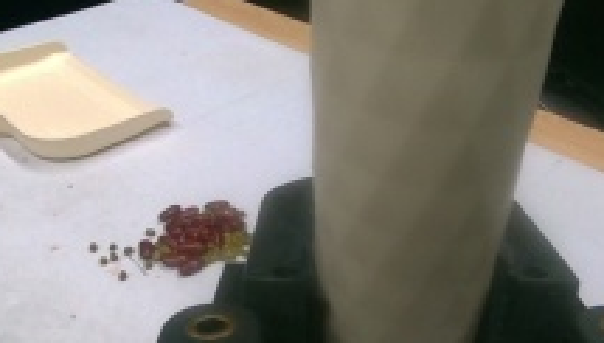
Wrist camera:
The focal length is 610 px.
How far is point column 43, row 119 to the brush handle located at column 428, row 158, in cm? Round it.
The distance is about 47 centimeters.
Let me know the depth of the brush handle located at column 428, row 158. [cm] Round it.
6 centimeters.
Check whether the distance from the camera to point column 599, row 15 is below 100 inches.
yes
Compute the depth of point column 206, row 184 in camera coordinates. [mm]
Point column 206, row 184 sits about 418 millimeters away.
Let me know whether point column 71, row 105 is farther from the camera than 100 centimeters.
no
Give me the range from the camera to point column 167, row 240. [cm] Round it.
Looks like 37 centimeters.
